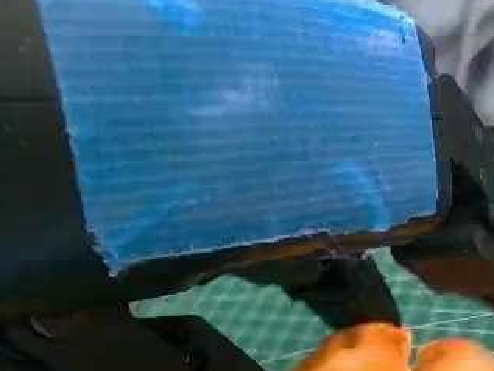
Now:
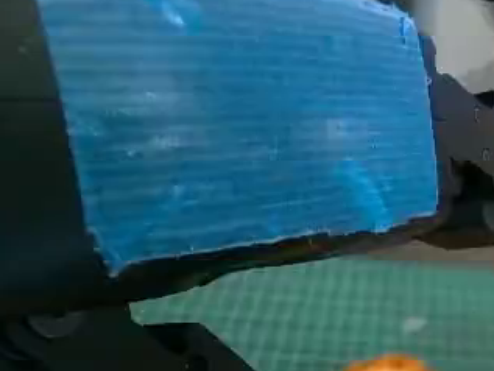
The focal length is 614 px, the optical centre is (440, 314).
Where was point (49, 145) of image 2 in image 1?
on the gripper
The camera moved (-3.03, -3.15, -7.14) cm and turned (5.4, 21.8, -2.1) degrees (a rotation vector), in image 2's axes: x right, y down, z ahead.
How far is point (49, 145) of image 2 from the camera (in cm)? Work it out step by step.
Match in image 1: it moves with the camera, so can't triangulate
Depth by eye ≈ 4.9 cm
